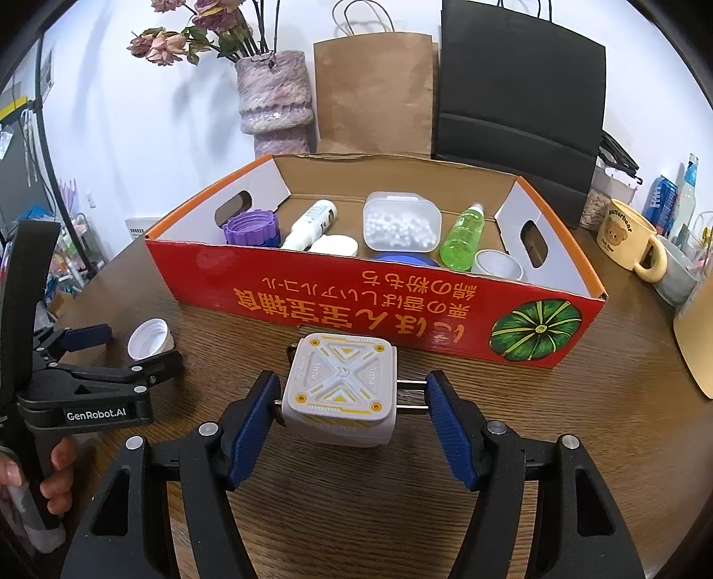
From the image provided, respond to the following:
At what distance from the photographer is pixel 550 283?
6.53 inches

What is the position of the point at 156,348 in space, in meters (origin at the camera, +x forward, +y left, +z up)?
(0.160, 0.143, -0.035)

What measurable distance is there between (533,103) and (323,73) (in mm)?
338

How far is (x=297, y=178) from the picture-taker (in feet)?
1.118

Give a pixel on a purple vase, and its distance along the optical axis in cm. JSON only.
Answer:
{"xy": [274, 103], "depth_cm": 33.6}

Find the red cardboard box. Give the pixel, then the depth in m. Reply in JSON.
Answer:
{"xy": [357, 303], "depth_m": 0.155}

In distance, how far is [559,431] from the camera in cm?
12.1

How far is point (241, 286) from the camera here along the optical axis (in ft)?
0.560

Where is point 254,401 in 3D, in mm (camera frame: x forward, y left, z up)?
(89, 35, -36)

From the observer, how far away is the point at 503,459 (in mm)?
57

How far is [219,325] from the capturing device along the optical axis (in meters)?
0.195

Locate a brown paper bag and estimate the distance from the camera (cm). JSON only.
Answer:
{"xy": [374, 94], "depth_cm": 33.6}

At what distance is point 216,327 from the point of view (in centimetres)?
19.4

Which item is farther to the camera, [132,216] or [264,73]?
[132,216]

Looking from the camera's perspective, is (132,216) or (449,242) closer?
(449,242)

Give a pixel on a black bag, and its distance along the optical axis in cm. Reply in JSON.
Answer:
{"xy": [522, 98], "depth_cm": 23.8}

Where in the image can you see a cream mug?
(628,241)

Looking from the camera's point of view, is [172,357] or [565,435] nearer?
[565,435]

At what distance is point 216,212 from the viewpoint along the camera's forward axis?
0.791 ft

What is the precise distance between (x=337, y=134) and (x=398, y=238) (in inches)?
12.21

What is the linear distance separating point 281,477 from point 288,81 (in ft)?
1.616

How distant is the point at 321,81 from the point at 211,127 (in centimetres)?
32.6
